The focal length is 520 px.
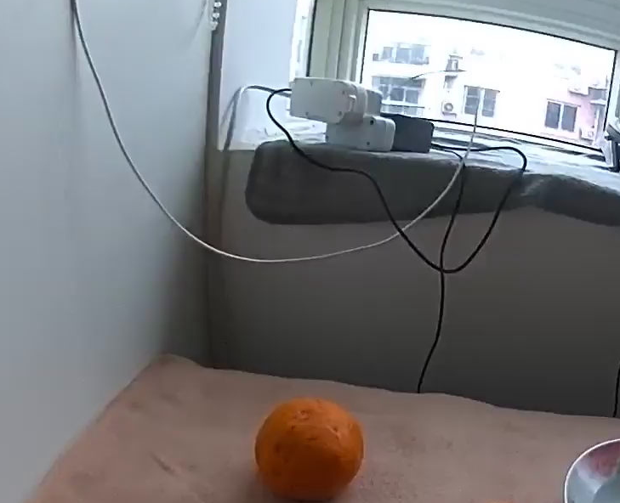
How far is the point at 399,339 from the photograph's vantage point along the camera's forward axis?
0.575 metres

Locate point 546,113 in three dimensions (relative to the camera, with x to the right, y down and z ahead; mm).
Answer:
(580, -385, 1225)

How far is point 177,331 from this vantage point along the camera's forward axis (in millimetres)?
549

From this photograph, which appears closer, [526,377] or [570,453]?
[570,453]

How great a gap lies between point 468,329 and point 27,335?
44.0cm

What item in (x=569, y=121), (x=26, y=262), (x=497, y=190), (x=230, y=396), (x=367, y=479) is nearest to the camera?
(x=26, y=262)

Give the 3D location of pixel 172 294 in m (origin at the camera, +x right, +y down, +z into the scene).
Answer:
(-0.143, 0.039, 0.532)

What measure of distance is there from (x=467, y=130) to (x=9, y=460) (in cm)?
118.8

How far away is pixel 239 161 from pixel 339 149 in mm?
112

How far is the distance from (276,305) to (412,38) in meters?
0.925

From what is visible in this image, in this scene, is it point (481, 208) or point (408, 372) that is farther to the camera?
point (408, 372)

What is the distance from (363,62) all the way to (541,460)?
1138 mm

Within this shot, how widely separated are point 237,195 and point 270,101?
14.6 centimetres

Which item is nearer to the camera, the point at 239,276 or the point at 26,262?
the point at 26,262

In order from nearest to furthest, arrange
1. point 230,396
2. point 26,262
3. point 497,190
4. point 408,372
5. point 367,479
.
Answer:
point 26,262 → point 367,479 → point 230,396 → point 497,190 → point 408,372

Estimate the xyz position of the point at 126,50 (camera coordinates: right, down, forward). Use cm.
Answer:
(-15.2, -17.0, 38.9)

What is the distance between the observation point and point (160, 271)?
505mm

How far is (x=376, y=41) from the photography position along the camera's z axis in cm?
126.3

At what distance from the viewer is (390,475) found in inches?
13.32

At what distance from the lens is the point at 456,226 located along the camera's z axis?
0.535 meters

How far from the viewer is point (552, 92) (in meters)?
1.204

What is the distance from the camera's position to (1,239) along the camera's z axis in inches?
11.04

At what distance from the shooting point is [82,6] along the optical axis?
31.9 centimetres
